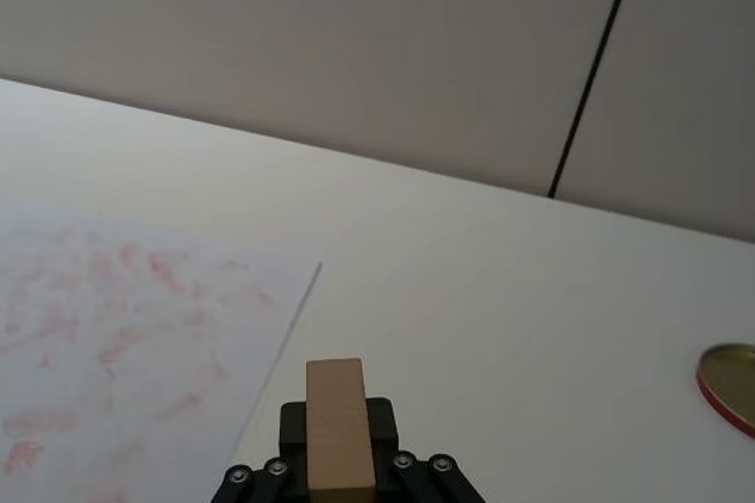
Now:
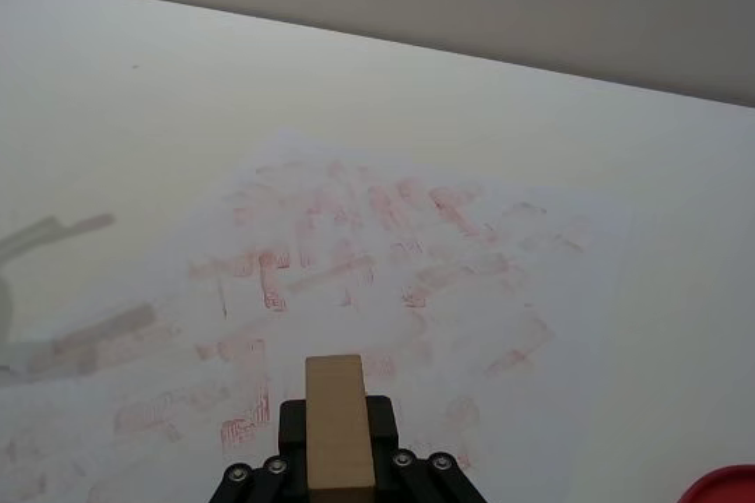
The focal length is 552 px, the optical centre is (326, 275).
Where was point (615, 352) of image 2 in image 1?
[277, 387]
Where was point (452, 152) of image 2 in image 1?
[180, 217]
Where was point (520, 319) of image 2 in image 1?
[202, 365]
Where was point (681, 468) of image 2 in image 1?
hidden
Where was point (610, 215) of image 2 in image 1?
[303, 268]
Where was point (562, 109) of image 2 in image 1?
[289, 175]
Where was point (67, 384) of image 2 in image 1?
out of view
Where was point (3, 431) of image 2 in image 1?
out of view
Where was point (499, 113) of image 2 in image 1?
[233, 179]
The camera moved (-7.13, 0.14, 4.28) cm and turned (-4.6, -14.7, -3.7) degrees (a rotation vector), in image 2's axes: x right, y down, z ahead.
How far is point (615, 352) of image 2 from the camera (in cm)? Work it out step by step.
Same point in image 1: (277, 387)
Lens distortion: small
Corrected for the turn = (277, 387) rotated by (4.6, 14.7, 3.7) degrees = (414, 343)
Parallax in x = 414 − 615 = -201 px
Pixels from centre = 414 − 326 = 88 px
Depth = (focal length × move right − pixels from centre × move ahead) / parallax = (552 × (-7.13) − 88 × 4.28) / (-201) = (-3935.76 − 376.64) / (-201) = -4312.4 / (-201) = 21.5 cm
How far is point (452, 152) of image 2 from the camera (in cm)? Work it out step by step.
Same point in image 1: (180, 217)
Lens distortion: small
Corrected for the turn = (180, 217) rotated by (4.6, 14.7, 3.7) degrees = (329, 170)
Parallax in x = 329 − 452 = -123 px
Pixels from centre = 329 − 326 = 3 px
Depth = (focal length × move right − pixels from centre × move ahead) / parallax = (552 × (-7.13) − 3 × 4.28) / (-123) = (-3935.76 − 12.84) / (-123) = -3948.6 / (-123) = 32.1 cm
